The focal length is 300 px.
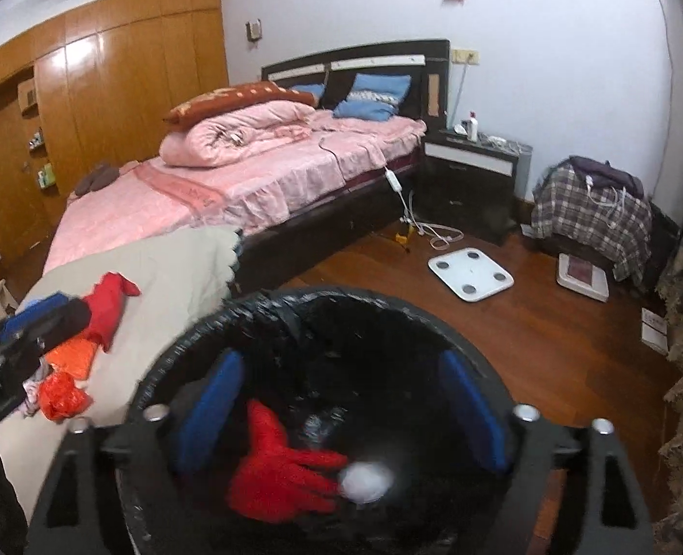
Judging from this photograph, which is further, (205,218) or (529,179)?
(529,179)

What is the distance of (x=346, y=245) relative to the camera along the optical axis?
1387 mm

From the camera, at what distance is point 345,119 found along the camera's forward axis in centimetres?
157.9

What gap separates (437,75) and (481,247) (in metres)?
1.014

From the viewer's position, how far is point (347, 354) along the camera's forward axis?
1.108 feet

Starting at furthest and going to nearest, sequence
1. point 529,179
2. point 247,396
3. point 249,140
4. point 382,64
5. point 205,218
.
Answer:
1. point 382,64
2. point 529,179
3. point 249,140
4. point 205,218
5. point 247,396

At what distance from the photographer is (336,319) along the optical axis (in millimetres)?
322

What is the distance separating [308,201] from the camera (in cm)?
115.4

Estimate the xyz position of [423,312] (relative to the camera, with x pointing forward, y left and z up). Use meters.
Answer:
(0.298, -0.084, -0.036)

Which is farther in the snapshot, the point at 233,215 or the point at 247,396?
the point at 233,215

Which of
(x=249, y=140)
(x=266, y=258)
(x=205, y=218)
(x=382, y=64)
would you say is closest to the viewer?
(x=205, y=218)

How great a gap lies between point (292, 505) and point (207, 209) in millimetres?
867

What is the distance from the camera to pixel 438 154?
1308mm

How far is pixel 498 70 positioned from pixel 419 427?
1.690m

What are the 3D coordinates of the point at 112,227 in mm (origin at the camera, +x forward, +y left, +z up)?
(790, 784, 170)

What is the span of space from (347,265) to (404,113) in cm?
101.8

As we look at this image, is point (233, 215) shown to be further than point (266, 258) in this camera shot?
No

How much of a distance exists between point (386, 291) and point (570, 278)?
32.46 inches

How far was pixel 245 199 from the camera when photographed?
95.6cm

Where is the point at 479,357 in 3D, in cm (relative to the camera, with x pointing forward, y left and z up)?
(24.7, -12.7, -7.4)

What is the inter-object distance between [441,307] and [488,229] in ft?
1.892

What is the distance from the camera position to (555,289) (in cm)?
103.0

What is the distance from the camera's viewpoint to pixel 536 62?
3.150 feet
